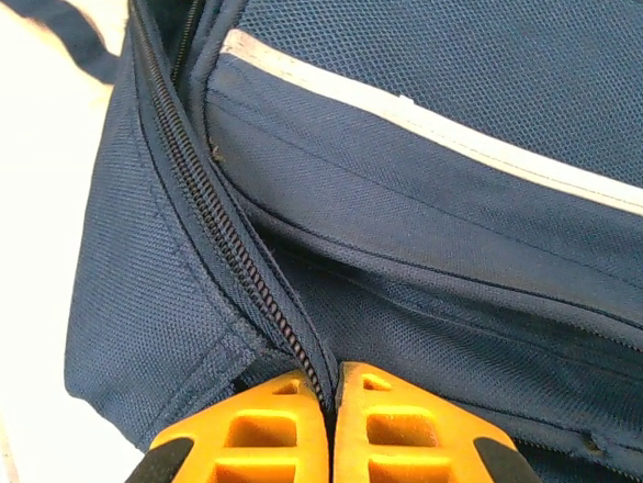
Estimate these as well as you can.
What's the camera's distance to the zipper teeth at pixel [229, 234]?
8.5 centimetres
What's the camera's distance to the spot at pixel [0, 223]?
21.9 centimetres
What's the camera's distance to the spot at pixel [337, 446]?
6.2 centimetres
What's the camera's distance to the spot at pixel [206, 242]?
9.1 centimetres
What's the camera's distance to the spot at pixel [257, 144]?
11.1 centimetres
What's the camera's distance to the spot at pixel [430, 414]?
7.0 centimetres
